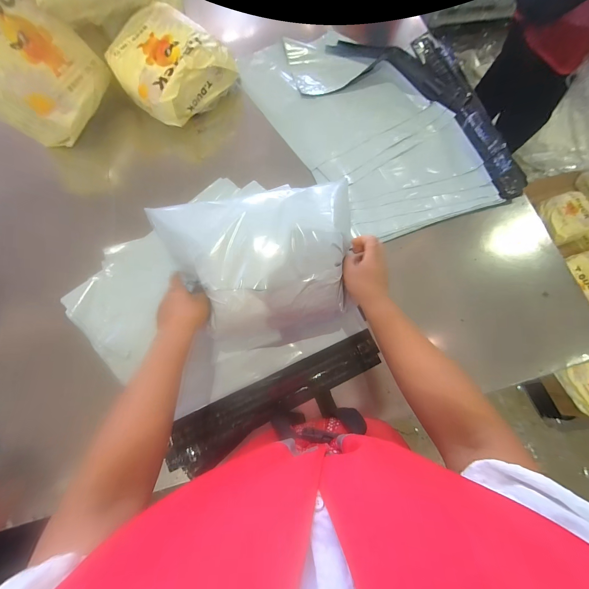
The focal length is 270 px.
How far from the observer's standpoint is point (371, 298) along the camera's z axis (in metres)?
0.41

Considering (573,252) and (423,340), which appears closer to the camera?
(423,340)

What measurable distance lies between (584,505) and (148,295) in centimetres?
67.3

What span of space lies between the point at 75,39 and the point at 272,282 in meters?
0.76

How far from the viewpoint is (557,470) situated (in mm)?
1296

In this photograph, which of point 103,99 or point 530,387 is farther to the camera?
point 530,387

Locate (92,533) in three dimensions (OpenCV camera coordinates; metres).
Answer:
(-0.183, 0.217, 0.242)

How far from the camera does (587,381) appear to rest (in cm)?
118.5

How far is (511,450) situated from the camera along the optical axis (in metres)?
0.27

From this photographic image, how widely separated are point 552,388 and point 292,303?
154.2 centimetres

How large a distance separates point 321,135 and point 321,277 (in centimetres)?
44.8

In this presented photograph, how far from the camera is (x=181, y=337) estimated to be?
1.330 feet

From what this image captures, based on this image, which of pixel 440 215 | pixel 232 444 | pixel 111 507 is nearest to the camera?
pixel 111 507

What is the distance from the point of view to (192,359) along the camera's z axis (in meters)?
0.52

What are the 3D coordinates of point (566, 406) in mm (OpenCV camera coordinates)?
(1264, 520, 1243)

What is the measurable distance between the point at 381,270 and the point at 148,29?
79.6 centimetres

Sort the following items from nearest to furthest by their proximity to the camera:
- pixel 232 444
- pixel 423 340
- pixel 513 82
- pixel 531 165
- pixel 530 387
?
1. pixel 423 340
2. pixel 232 444
3. pixel 513 82
4. pixel 530 387
5. pixel 531 165

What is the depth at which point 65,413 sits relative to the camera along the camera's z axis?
690 mm

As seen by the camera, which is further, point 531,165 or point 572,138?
point 531,165

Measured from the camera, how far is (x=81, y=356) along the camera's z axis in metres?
0.76

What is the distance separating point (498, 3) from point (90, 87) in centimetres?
259.9

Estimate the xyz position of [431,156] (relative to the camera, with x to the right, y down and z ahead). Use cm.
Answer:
(33.7, -33.9, 65.9)

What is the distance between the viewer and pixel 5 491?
56.9 centimetres
